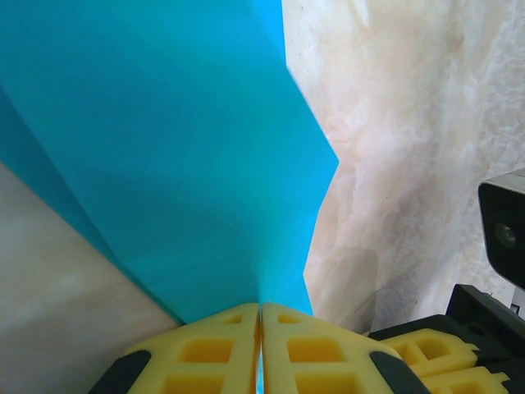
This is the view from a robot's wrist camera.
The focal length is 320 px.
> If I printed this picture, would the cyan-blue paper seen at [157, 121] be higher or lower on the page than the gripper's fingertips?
higher
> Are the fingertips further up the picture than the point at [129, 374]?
yes
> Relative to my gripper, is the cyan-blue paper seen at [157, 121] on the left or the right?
left
